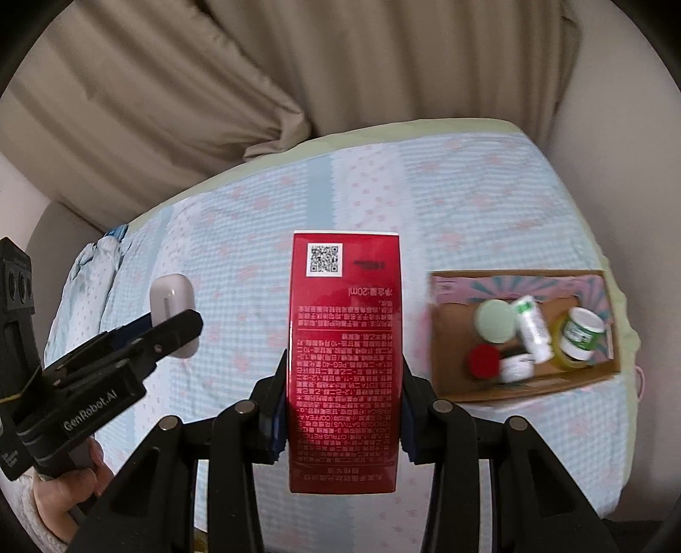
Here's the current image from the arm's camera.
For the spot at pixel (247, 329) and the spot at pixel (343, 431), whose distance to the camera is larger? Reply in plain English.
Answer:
Checking the spot at pixel (247, 329) against the spot at pixel (343, 431), the farther from the camera turns out to be the spot at pixel (247, 329).
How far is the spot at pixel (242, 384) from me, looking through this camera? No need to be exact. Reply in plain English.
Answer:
The depth of the spot at pixel (242, 384) is 43cm.
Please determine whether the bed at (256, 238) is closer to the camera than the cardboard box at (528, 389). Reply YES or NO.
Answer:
NO
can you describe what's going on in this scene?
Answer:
a black gripper is holding up a printed carton over a bed with a light patterned sheet. an open box with several small containers sits on the right, and another black gripper on the left, with a hand near it, has a small white object at its tip.
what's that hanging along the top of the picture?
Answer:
it's a tan curtain.
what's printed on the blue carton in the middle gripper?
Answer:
the carton is actually red, and it has a qr code and lines of small text on it.
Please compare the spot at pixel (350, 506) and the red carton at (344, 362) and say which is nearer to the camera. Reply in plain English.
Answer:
In the depth comparison of the spot at pixel (350, 506) and the red carton at (344, 362), the closer one is the red carton at (344, 362).
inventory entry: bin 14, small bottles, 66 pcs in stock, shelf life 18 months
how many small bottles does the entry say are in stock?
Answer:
it says 66 pcs are in stock.
